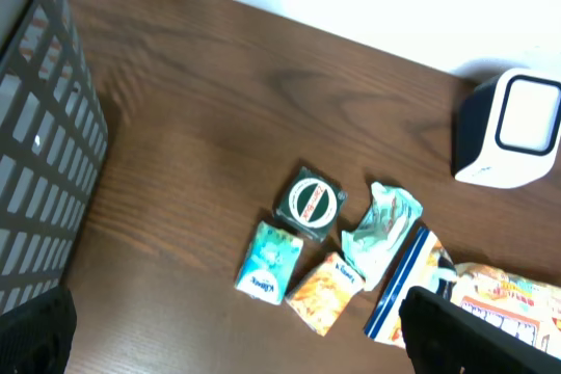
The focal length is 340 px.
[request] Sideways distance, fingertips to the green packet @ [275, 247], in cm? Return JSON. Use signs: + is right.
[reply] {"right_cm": 4.3}
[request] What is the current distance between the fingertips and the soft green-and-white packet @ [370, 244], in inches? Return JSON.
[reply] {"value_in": 11.9}
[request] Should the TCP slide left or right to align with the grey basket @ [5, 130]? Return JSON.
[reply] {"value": "left"}
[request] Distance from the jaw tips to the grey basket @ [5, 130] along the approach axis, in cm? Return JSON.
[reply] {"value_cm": 8.6}
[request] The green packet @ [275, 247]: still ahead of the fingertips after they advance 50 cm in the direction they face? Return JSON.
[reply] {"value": false}
